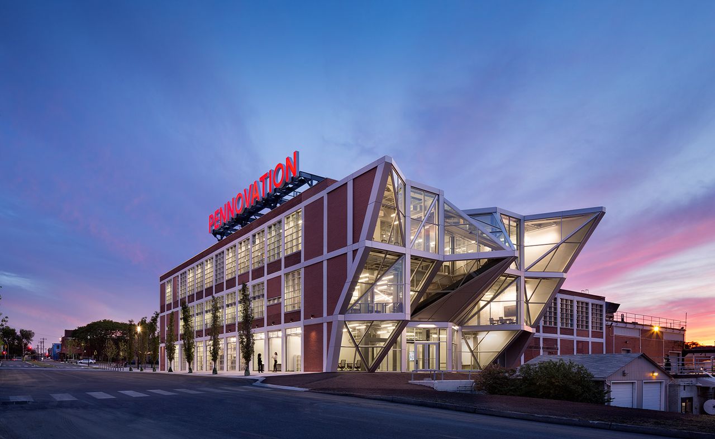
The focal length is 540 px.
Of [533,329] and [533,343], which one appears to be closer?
[533,329]

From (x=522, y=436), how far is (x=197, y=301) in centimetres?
6610

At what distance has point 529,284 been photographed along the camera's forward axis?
167 ft

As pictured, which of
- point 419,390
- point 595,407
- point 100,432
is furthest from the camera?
point 419,390

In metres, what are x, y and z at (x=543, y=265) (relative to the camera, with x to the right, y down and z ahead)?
(17.25, 4.24, 50.09)

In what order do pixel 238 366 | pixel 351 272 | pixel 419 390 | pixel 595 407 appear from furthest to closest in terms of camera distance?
pixel 238 366 → pixel 351 272 → pixel 419 390 → pixel 595 407

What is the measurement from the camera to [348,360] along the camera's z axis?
131 ft

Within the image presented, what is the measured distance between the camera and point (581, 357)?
118 feet

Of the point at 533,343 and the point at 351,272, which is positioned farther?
the point at 533,343

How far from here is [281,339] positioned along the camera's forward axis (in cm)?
4844

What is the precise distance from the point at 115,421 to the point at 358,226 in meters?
25.5

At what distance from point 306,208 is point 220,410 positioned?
30.3m

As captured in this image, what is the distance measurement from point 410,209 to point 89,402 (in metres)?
26.9

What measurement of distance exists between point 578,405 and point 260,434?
449 inches

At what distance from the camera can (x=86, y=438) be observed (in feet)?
36.7

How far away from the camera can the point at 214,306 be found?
53031mm

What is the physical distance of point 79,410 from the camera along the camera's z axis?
16.0m

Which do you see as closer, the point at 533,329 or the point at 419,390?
the point at 419,390

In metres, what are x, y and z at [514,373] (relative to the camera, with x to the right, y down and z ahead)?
(7.61, 7.43, 26.19)

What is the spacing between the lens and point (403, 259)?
38.9m

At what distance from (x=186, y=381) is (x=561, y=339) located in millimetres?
46783

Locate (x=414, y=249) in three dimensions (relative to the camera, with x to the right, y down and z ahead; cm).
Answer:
(418, 218, 3988)

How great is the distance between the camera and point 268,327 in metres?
51.2
